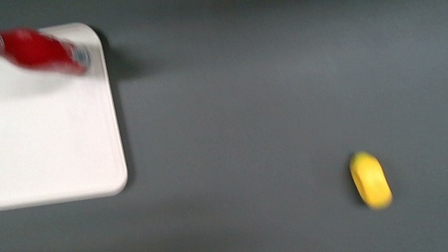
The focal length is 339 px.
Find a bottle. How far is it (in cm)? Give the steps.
Position in the image: (31, 48)
Opposite edges: (23, 67), (30, 29)
Size in pixels = √((30 − 23)² + (67 − 29)²) = 39 px
True size ≈ 4.6 cm
Depth = focal length × true size ÷ size in pixels = 339 × 4.6 ÷ 39 = 40.0 cm
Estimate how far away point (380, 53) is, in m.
0.514
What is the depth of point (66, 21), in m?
0.521
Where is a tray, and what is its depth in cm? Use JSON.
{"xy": [45, 146], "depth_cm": 55.1}
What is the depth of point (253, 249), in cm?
56.7
